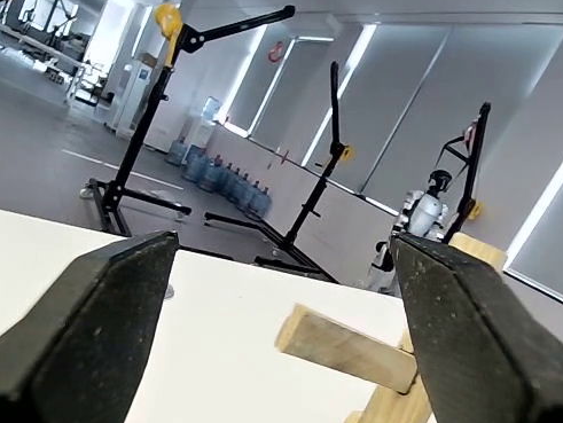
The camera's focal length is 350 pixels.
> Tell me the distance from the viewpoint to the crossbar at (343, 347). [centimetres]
Approximately 17.8 centimetres.
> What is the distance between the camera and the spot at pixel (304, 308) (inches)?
I'd say 6.4 inches.
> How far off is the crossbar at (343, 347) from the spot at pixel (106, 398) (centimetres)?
Around 13.4 centimetres.
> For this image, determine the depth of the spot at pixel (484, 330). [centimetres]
Depth: 5.6 centimetres.
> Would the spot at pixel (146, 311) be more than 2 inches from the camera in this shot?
yep
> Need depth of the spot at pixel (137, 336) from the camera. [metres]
Estimated at 0.078 metres.
